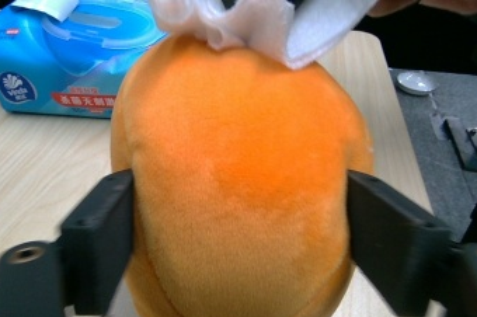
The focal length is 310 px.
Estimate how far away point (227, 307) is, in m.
0.070
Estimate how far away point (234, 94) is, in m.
0.081
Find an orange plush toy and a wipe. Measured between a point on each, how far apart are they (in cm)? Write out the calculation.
Orange plush toy: pixel (240, 136), depth ≈ 7.8 cm
Wipe: pixel (292, 34), depth ≈ 10.4 cm
Offset in the image plane ≈ 4.3 cm
Depth offset = 10.4 − 7.8 = 2.6 cm
Distance = √(offset in the image plane² + depth offset²) = √(4.3² + 2.6²) = 5.0 cm
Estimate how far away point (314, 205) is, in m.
0.077
